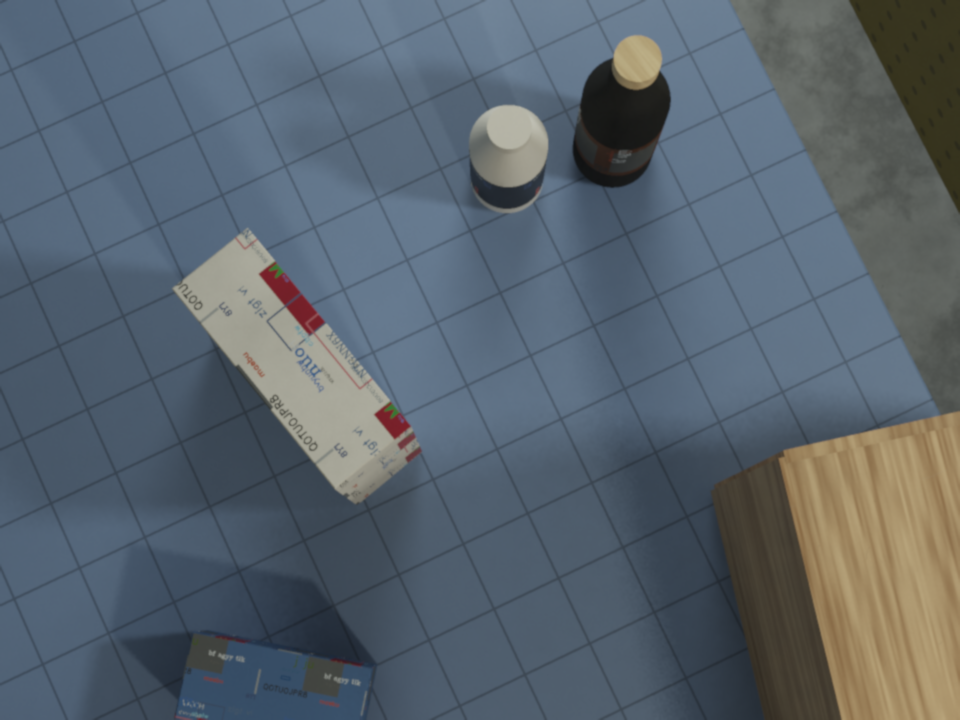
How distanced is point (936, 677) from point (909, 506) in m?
0.095

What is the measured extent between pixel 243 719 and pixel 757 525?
1.236 feet

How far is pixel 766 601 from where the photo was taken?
1188 mm

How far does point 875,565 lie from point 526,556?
1.202 feet

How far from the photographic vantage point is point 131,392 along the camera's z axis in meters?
1.351

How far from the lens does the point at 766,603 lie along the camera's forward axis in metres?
1.190

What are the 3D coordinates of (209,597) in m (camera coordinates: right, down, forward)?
(-0.196, 0.172, 1.331)

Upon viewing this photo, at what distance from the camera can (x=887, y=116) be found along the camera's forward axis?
209.5cm

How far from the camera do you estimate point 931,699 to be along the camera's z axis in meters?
1.011

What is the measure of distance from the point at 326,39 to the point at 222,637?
45.4 cm

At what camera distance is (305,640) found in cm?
132.7

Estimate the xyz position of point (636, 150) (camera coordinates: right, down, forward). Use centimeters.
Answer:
(10.8, -14.4, 126.0)

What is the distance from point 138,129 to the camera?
4.515 feet

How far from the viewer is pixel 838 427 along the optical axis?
1346 millimetres

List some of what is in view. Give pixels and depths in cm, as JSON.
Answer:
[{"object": "box", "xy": [270, 682], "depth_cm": 125.5}]

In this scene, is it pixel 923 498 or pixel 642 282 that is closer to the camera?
pixel 923 498

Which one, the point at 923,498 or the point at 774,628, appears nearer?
the point at 923,498

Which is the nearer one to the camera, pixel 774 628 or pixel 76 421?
pixel 774 628
